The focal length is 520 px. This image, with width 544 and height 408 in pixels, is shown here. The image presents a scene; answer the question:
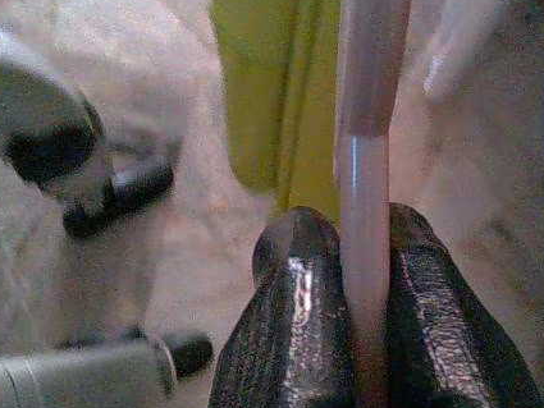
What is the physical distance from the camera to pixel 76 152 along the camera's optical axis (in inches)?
20.54

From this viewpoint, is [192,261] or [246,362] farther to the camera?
[192,261]

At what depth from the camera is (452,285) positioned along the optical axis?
0.214ft

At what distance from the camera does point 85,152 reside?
532 millimetres

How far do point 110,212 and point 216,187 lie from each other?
168 millimetres

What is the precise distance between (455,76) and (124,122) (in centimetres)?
56.4

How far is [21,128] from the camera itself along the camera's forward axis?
451mm

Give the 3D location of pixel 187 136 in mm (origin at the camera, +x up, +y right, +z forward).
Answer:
(114, -141, 878)

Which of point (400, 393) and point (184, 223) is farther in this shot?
point (184, 223)

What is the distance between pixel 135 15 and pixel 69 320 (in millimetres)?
533

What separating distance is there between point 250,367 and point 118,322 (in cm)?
79.1

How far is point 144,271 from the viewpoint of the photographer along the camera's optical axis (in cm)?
82.0

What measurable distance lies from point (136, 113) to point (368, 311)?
2.863 ft

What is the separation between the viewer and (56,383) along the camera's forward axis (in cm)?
34.3

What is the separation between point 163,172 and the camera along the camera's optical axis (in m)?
0.84

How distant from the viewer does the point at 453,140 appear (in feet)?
2.91

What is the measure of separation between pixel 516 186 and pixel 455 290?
0.90m

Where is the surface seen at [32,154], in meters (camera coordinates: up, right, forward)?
(0.046, -0.220, 0.492)

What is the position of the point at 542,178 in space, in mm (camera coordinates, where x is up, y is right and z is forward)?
(45, 476, 875)

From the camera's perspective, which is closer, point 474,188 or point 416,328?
point 416,328

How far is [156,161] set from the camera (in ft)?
2.81
